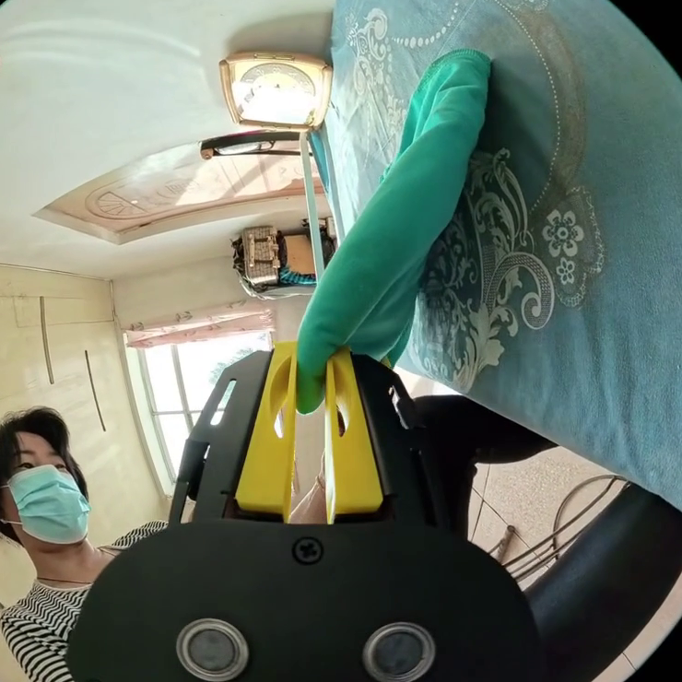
Between the spot at pixel (x=309, y=283) and the spot at pixel (x=301, y=299), the lens is nearest to the spot at pixel (x=309, y=283).
In camera coordinates, the spot at pixel (x=134, y=245) has a depth of 1.79 m.
In this photo, of the spot at pixel (x=126, y=385) and the spot at pixel (x=101, y=192), the one closer to the camera is the spot at pixel (x=101, y=192).
The spot at pixel (x=101, y=192) and the spot at pixel (x=134, y=245) sit about 0.92 m from each other.
Measured in 3D, the distance from the spot at pixel (x=309, y=283) to the spot at pixel (x=220, y=241) is 1.02 m.
Between the spot at pixel (x=220, y=241) and the spot at pixel (x=139, y=368), the greater distance from the camera belongs to the spot at pixel (x=139, y=368).
